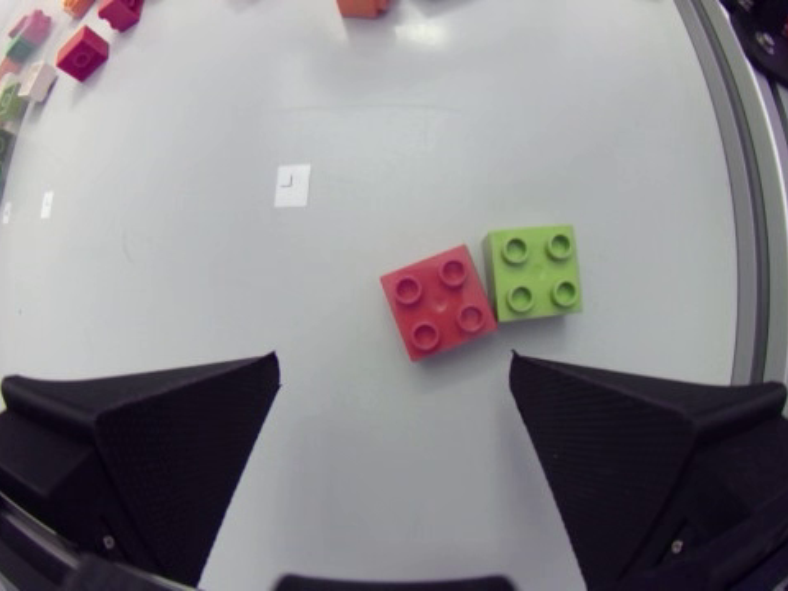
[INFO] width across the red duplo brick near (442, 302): 3cm.
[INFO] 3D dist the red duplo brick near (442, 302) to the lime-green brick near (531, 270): 3cm.
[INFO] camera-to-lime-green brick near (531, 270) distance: 12cm.
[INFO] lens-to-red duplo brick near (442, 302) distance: 12cm.
